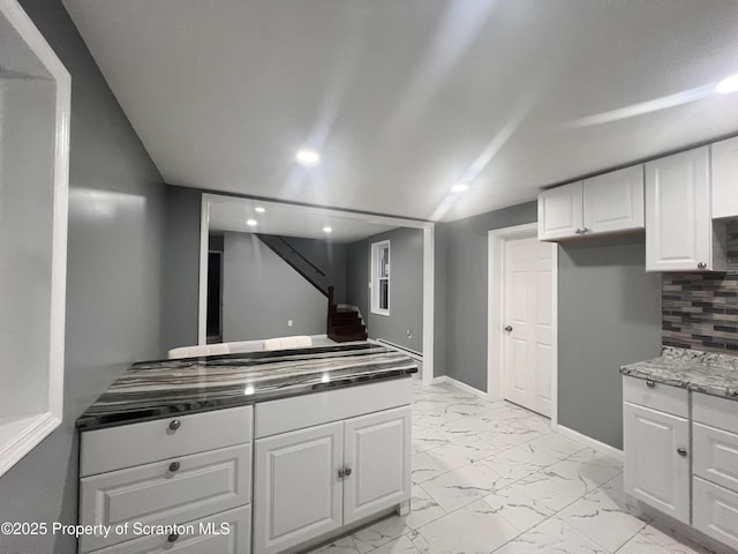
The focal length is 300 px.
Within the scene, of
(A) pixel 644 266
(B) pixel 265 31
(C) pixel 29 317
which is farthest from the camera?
(A) pixel 644 266

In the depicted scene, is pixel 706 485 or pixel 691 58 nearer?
pixel 691 58

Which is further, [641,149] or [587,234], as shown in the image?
[587,234]

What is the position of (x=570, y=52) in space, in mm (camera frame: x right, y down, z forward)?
(794, -885, 1184)

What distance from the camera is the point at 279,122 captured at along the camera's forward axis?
5.72ft

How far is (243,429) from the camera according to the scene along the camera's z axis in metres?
1.37

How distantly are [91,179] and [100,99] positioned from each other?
0.40m

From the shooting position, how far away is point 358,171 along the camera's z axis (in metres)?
2.51

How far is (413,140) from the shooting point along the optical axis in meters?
1.93

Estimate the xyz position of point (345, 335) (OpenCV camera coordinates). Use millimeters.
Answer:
(-551, 1356, 6984)

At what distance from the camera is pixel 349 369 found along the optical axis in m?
1.75

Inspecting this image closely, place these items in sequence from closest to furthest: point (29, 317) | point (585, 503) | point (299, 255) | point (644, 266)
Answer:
point (29, 317) < point (585, 503) < point (644, 266) < point (299, 255)

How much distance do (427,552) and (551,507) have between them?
939 millimetres

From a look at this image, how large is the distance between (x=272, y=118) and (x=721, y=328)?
317 centimetres

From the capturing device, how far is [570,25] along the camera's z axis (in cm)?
106

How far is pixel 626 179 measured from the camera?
227 centimetres

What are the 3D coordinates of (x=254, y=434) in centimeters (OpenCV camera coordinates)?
(-53, 73, 139)

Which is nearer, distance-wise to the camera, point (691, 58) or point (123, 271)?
point (691, 58)

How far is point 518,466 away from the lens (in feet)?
7.79

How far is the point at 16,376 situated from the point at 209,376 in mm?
797

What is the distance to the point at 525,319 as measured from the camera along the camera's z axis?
3.52 meters

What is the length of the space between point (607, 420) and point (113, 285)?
369 cm

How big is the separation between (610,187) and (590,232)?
362 mm
